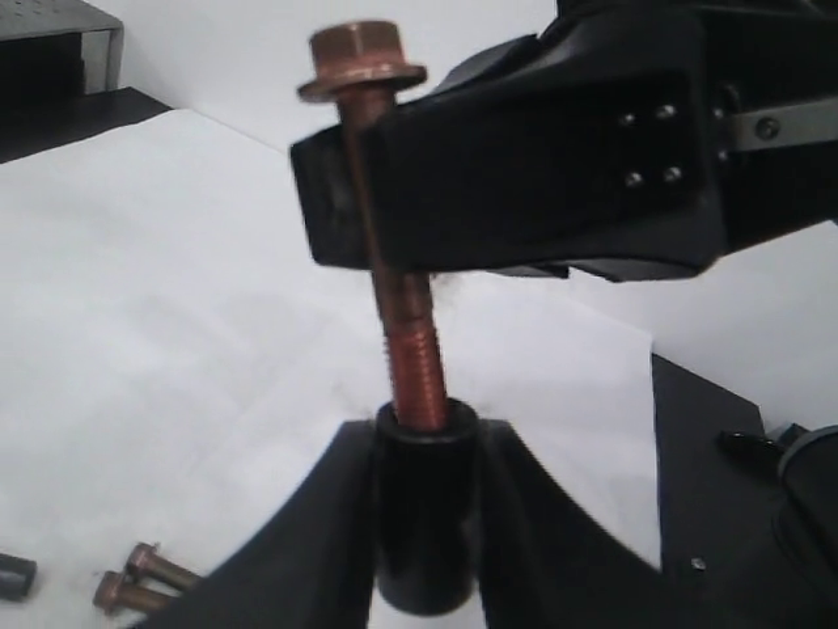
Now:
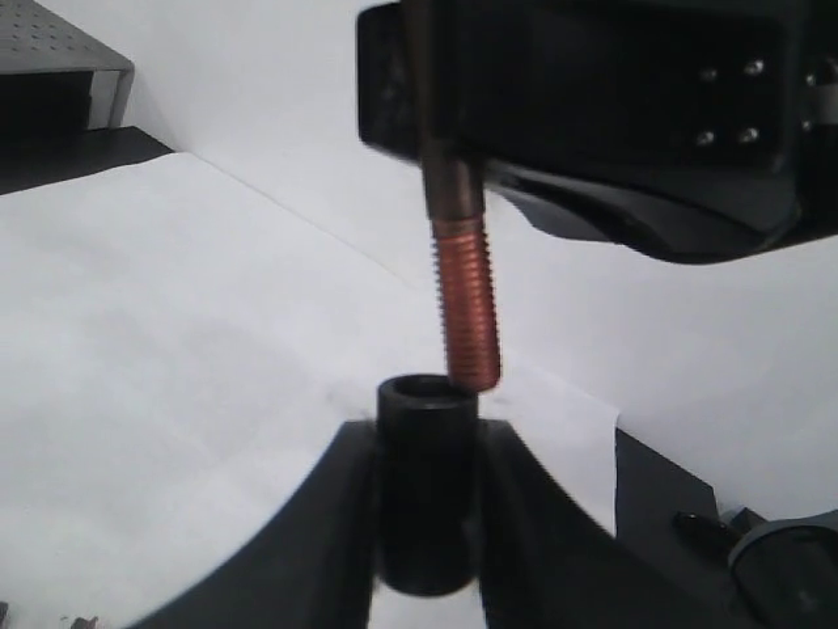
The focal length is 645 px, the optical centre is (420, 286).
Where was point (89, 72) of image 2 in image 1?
[77, 34]
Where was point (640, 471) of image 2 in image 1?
[680, 393]
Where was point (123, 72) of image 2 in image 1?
[113, 32]
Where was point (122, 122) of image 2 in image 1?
[118, 84]
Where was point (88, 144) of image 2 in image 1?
[84, 109]
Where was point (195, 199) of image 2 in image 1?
[198, 156]
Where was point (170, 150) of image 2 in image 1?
[169, 107]
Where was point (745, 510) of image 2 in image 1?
[793, 426]
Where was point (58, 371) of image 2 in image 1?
[69, 333]
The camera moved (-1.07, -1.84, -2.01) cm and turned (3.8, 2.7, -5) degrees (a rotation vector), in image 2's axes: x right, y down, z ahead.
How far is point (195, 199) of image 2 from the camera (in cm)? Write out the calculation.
Match in image 1: (198, 156)
Lens distortion: small
With the camera's turn undone = (198, 156) rotated by (-3.8, -2.7, 5) degrees = (177, 178)
Shift in y = 178 - 199 = -21 px
Pixels from centre = 178 - 286 = -108 px
Depth = (focal length * move down - pixels from centre * move ahead) / shift = (645 * (-1.84) - (-108) * (-2.01)) / (-21) = (-1186.8 - 217.08) / (-21) = -1403.88 / (-21) = 66.9 cm
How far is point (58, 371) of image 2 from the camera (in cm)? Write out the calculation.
Match in image 1: (69, 333)
Lens distortion: small
With the camera's turn undone = (69, 333) rotated by (-3.8, -2.7, 5) degrees = (22, 345)
Shift in x = 22 - 58 = -36 px
Pixels from centre = 22 - 420 = -398 px
Depth = (focal length * move right - pixels from centre * move ahead) / shift = (645 * (-1.07) - (-398) * (-2.01)) / (-36) = (-690.15 - 799.98) / (-36) = -1490.13 / (-36) = 41.4 cm
